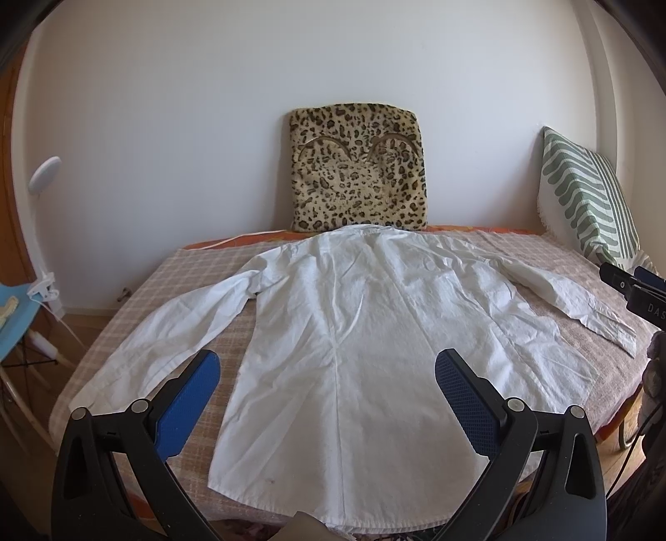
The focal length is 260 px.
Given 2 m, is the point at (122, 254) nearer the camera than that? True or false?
True

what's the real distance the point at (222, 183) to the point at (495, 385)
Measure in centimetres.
81.2 cm

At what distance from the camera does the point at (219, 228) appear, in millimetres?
775 mm

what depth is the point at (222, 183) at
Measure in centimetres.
70.6 cm

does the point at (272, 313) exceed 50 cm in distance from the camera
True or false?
False

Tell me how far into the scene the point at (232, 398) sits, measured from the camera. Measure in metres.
0.235 m

